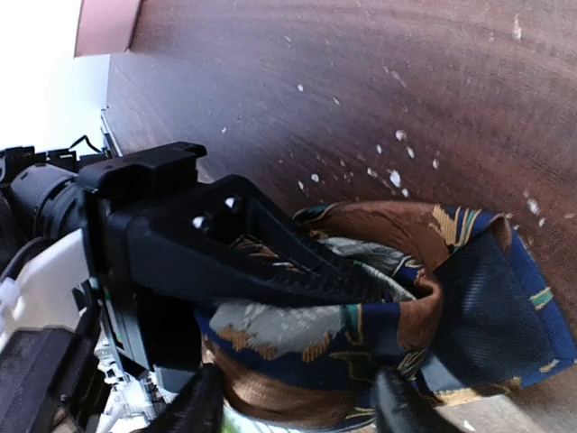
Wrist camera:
1. what depth is pixel (x=265, y=191) at
a) 16.4 cm
b) 3.5 cm
c) 7.6 cm
a) 16.4 cm
2. what depth is pixel (x=478, y=296) at
a) 8.3 cm
b) 18.9 cm
c) 12.6 cm
a) 8.3 cm
3. what depth is pixel (x=384, y=223) at
a) 6.2 cm
b) 10.1 cm
b) 10.1 cm
4. what depth is pixel (x=188, y=201) at
a) 3.5 cm
b) 5.7 cm
c) 9.3 cm
c) 9.3 cm
